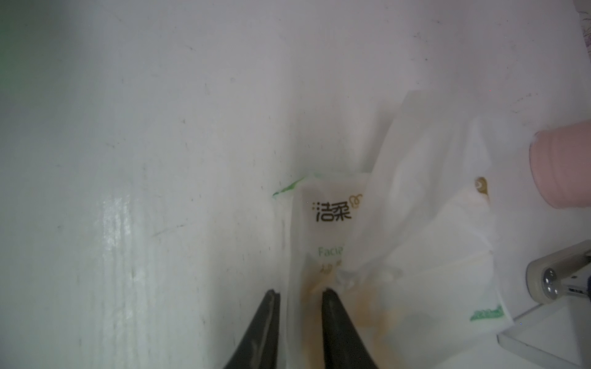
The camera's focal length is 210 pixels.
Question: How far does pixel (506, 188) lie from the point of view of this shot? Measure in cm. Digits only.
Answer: 22.4

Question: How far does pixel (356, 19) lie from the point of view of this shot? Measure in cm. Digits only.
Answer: 18.1

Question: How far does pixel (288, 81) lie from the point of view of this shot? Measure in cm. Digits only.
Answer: 15.0

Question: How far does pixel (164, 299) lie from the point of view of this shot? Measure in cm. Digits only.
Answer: 10.8

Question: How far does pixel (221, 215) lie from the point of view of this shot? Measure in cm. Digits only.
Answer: 12.2

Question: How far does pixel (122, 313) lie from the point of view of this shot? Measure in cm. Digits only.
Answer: 10.2

